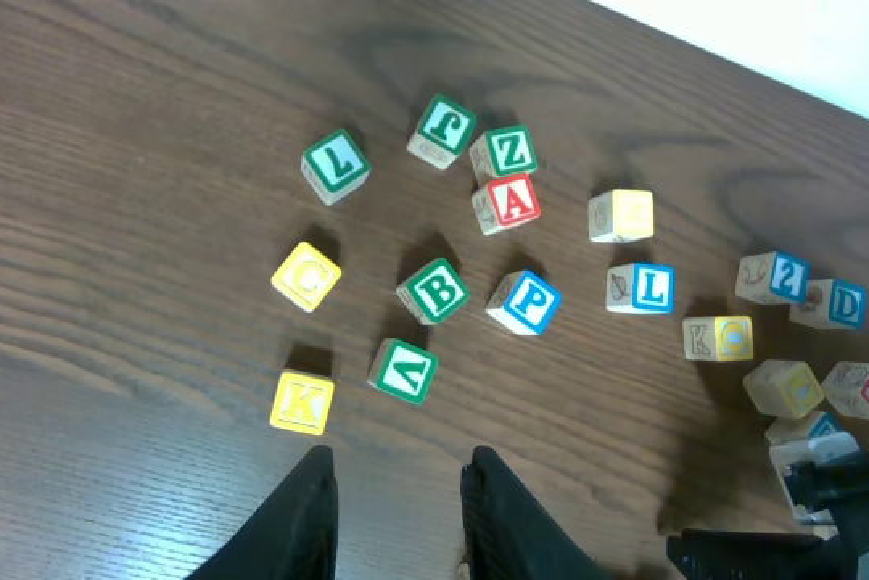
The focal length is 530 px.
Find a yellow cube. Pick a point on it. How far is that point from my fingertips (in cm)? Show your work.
Where the fingertips would meet: pixel (392, 475), depth ≈ 9.5 cm
Yellow cube: pixel (304, 279), depth ≈ 29.6 cm
Ahead = object depth - fingertip depth = 29.6 - 9.5 = 20.1 cm
Right of the fingertips ≈ -5.1 cm
Down from the fingertips ≈ -4.0 cm
Total distance = sqrt(ahead^2 + right^2 + down^2) = sqrt(20.1^2 + (-5.1)^2 + (-4.0)^2) = 21.1 cm
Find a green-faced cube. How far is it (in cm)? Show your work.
Pixel: (333, 163)
Edges: (310, 183), (360, 150)
Span in pixels = sqrt((360 - 310)^2 + (183 - 150)^2) = 60 px
Real span ≈ 3.5 cm
Distance from the camera = focal length * real span / span in pixels = 530 * 3.5 / 60 = 30.9 cm
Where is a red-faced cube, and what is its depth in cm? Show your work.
Pixel: (506, 202)
Edges: (476, 212), (534, 193)
Span in pixels = sqrt((534 - 476)^2 + (212 - 193)^2) = 61 px
Real span ≈ 3.8 cm
Distance from the camera = focal length * real span / span in pixels = 530 * 3.8 / 61 = 33.0 cm
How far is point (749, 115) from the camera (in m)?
0.407
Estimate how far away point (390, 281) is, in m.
0.337
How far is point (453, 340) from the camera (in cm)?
34.2
